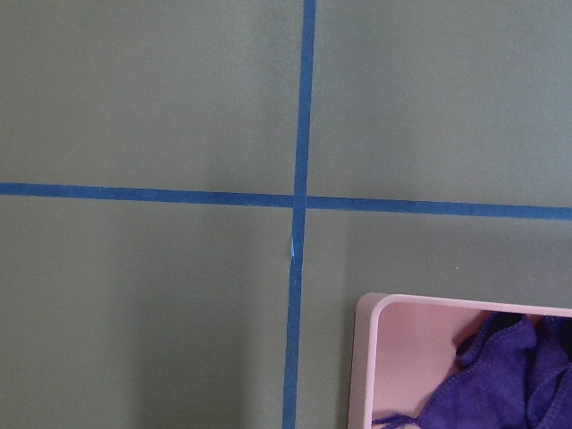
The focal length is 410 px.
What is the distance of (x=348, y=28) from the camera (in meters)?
0.344

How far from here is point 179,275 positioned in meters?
0.330

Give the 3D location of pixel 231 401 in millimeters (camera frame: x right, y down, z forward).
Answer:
(-44, 147, 322)

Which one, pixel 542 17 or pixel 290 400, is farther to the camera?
pixel 542 17

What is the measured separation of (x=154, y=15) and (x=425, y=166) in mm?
258

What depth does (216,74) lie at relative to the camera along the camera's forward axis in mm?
342

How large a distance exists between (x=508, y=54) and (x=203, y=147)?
264 mm

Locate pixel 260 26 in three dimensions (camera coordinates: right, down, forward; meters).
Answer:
(-0.022, -0.156, 0.345)

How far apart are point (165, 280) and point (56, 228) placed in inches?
3.88

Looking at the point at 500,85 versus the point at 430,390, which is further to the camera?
the point at 500,85

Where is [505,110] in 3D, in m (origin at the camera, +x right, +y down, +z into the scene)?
(0.178, -0.084, 0.337)

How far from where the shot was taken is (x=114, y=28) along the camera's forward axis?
346mm

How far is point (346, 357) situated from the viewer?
32.4cm

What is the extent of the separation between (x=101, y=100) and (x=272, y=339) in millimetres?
239

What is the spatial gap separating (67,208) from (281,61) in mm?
213

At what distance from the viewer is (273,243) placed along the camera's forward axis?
13.04 inches

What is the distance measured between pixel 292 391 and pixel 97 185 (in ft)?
0.743

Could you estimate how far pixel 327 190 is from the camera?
334mm

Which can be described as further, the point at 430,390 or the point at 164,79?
the point at 164,79

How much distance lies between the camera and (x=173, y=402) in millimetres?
323

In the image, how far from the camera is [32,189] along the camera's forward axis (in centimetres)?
33.6
